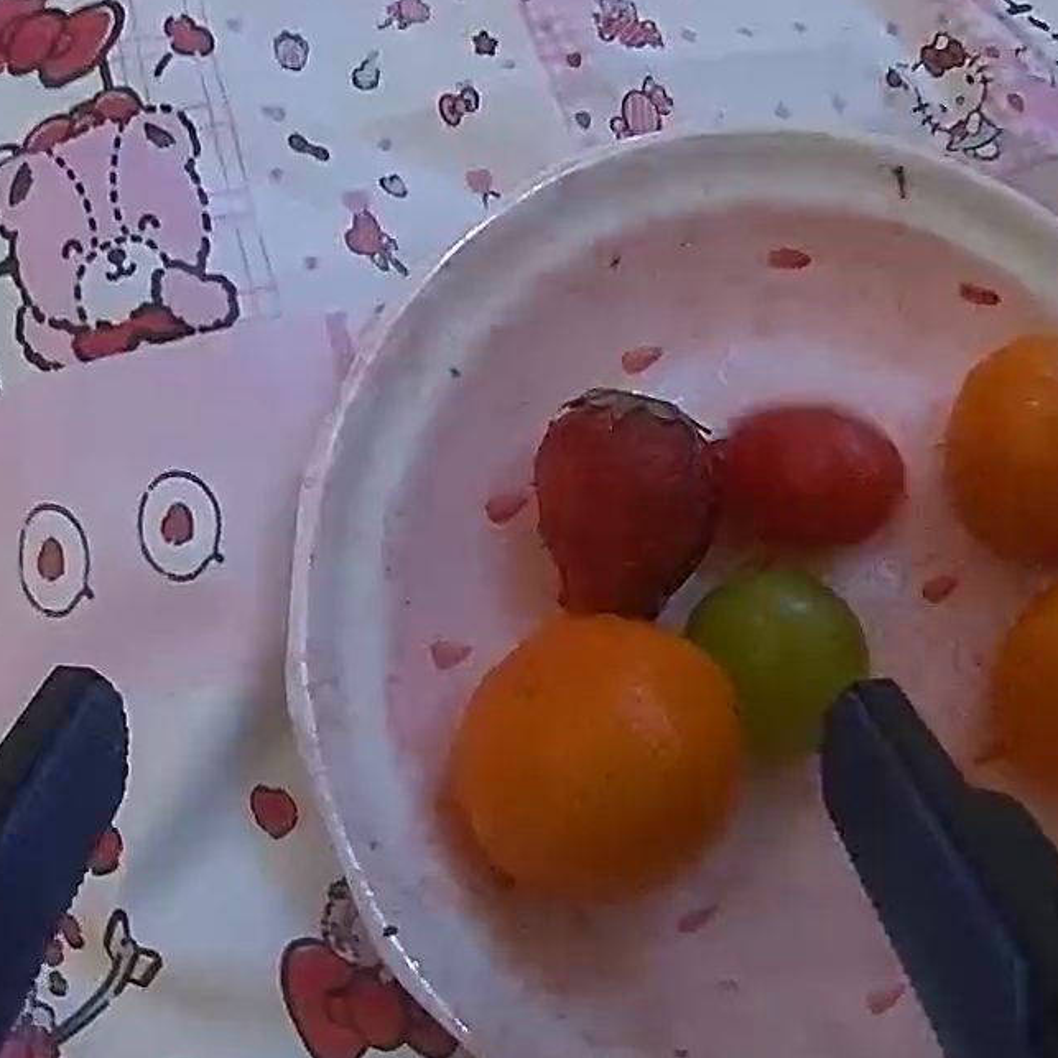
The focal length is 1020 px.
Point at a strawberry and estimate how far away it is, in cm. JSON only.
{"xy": [621, 492], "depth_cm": 16.2}
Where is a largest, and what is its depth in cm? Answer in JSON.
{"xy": [594, 754], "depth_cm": 13.2}
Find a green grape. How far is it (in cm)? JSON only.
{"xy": [780, 658], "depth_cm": 15.2}
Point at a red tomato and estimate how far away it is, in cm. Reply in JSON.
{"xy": [812, 474], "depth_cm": 17.2}
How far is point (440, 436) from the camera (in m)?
0.17
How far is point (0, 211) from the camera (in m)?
0.18
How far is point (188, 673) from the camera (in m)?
0.16
